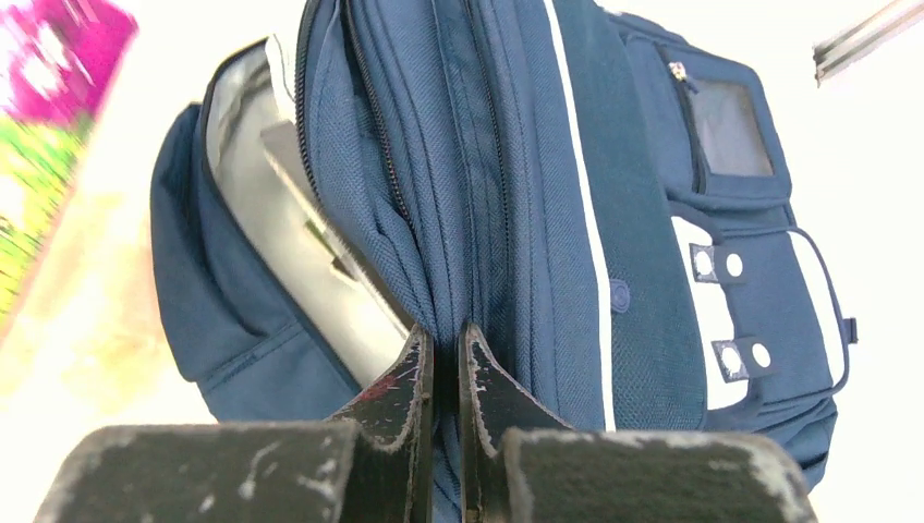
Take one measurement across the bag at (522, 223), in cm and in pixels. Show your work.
Real span ~ 41.7 cm
Endpoints: (152, 183), (817, 255)
Span in pixels = sqrt((817 - 152)**2 + (255 - 183)**2) = 669 px
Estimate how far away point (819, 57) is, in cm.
58.6
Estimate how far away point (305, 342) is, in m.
0.218
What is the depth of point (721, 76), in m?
0.361
